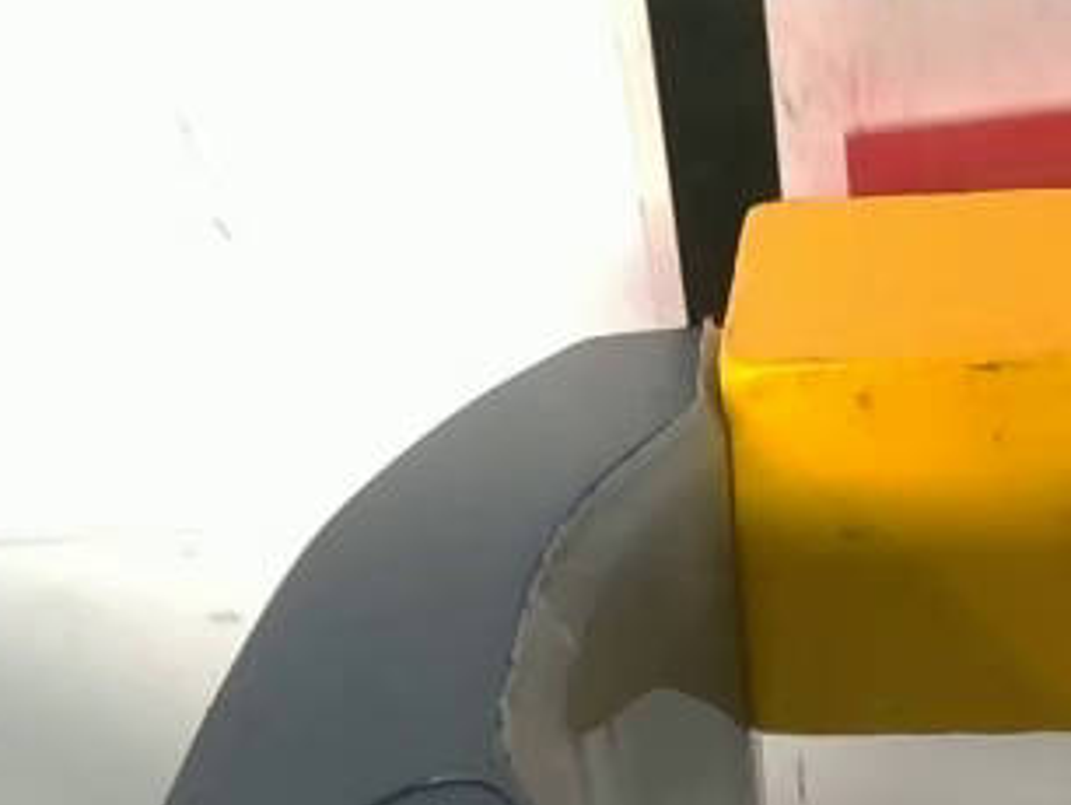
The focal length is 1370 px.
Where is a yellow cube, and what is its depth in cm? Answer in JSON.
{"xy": [964, 379], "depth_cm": 10.7}
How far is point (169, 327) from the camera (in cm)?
24.2
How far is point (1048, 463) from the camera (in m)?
0.11
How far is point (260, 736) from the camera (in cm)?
8.0
